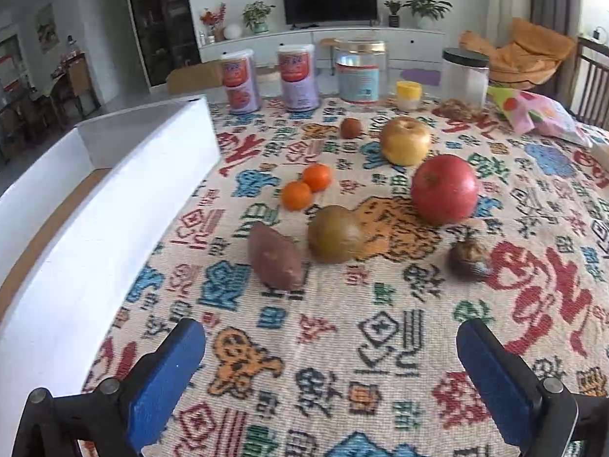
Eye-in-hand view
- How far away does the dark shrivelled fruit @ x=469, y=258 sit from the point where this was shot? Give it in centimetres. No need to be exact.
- Its depth is about 23 centimetres.
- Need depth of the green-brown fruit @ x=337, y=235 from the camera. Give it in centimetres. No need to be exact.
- 24 centimetres.
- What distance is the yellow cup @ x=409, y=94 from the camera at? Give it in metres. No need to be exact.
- Approximately 0.47 metres.
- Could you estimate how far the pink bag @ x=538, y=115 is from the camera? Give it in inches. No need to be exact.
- 16 inches, roughly.
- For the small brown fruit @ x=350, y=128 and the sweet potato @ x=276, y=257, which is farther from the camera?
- The small brown fruit sits farther back.
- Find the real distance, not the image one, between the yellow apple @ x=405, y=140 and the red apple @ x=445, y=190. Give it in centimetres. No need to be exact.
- It comes to 11 centimetres.
